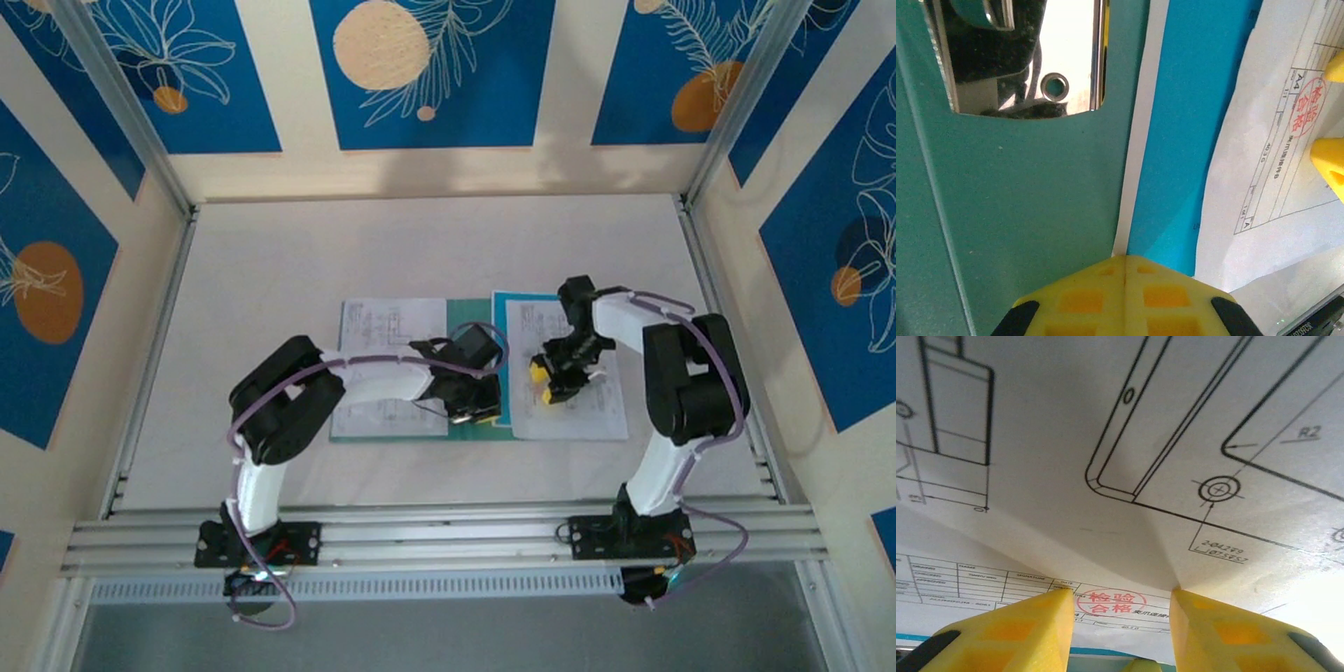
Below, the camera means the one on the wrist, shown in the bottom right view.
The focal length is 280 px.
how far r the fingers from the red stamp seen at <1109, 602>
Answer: My estimate: 0.4 centimeters.
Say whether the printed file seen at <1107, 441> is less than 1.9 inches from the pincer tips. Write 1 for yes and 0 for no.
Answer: 0
